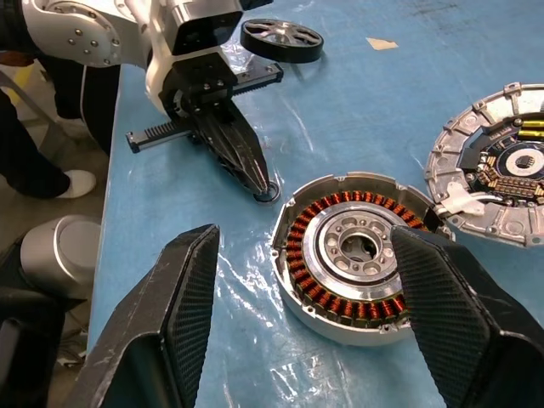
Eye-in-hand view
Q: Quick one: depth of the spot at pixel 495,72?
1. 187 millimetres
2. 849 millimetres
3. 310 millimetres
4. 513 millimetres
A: 3.
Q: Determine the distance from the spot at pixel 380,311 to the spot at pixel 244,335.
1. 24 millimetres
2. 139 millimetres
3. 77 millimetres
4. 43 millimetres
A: 3.
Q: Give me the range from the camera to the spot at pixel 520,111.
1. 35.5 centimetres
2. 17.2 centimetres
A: 2.
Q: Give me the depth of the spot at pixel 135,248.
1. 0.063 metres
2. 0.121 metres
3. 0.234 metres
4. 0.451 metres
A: 3.
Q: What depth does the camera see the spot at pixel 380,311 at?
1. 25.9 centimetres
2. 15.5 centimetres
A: 2.
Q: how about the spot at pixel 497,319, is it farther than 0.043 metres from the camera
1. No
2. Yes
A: 2.
